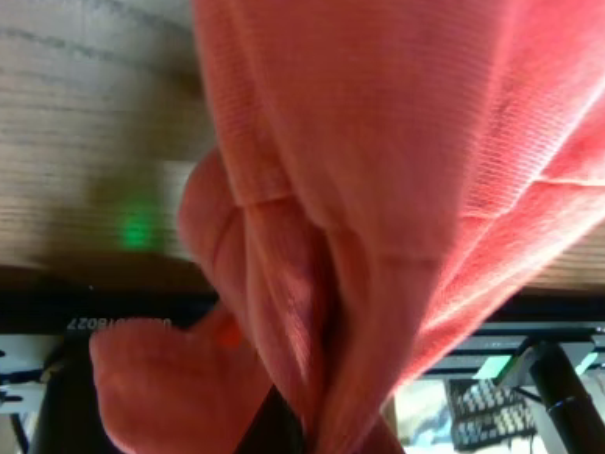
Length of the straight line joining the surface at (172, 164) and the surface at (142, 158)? 1.2 centimetres
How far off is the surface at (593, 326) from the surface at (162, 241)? 25.1 centimetres
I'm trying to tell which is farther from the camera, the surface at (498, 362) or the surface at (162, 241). the surface at (498, 362)
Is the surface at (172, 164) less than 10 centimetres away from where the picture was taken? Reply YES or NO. NO
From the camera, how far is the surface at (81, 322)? 23.4 centimetres
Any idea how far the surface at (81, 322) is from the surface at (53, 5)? 13.7 centimetres
